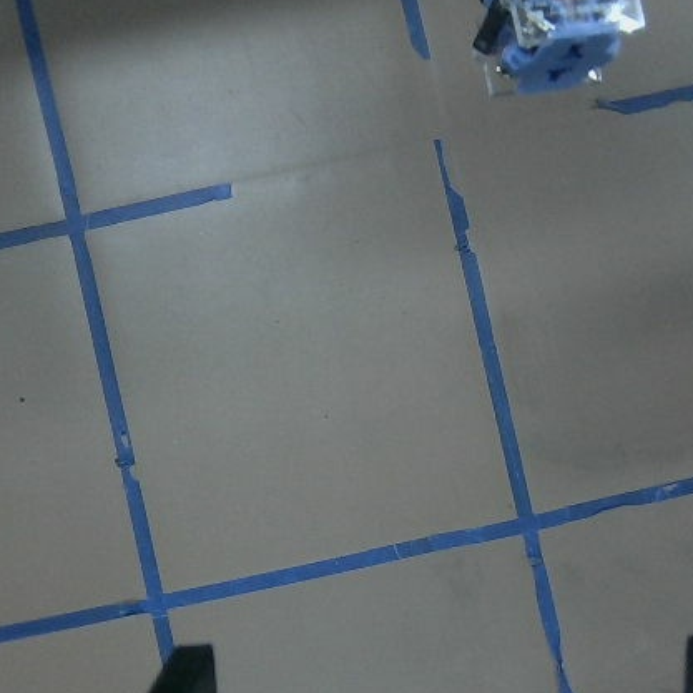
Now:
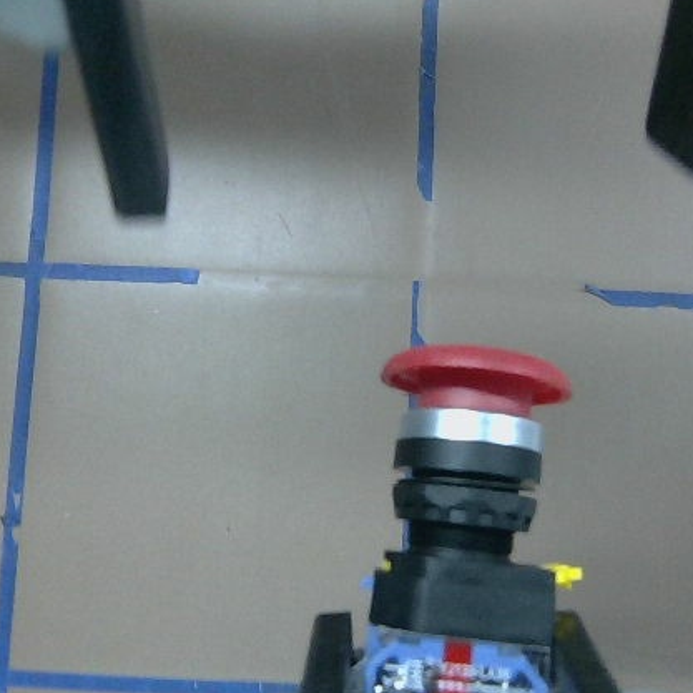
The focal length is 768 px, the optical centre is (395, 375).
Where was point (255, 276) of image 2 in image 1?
[284, 176]
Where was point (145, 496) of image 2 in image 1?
[241, 406]
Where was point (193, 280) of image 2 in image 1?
[228, 194]
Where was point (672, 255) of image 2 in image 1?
[670, 52]
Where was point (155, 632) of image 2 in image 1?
[286, 525]
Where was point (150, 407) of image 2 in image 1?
[222, 324]
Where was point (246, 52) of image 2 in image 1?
out of view
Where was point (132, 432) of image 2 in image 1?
[212, 352]
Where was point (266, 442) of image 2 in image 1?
[339, 327]
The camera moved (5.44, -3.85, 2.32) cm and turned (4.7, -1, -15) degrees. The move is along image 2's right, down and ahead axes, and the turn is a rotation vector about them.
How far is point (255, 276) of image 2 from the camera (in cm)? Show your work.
Match in image 1: (284, 176)
Lens distortion: small
With the camera's turn undone = (284, 176) rotated by (-4.7, 1, 15) degrees = (345, 222)
Parallax in x = 345 - 255 = 90 px
Pixels from centre = 345 - 395 = -50 px
Depth = (focal length * move right - pixels from centre * move ahead) / parallax = (768 * 5.44 - (-50) * 2.32) / 90 = (4177.92 - (-116)) / 90 = 4293.92 / 90 = 47.7 cm
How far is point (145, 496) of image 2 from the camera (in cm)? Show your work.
Match in image 1: (241, 406)
Lens distortion: small
With the camera's turn undone = (241, 406) rotated by (-4.7, 1, 15) degrees = (243, 429)
Parallax in x = 243 - 145 = 98 px
Pixels from centre = 243 - 395 = -152 px
Depth = (focal length * move right - pixels from centre * move ahead) / parallax = (768 * 5.44 - (-152) * 2.32) / 98 = (4177.92 - (-352.64)) / 98 = 4530.56 / 98 = 46.2 cm
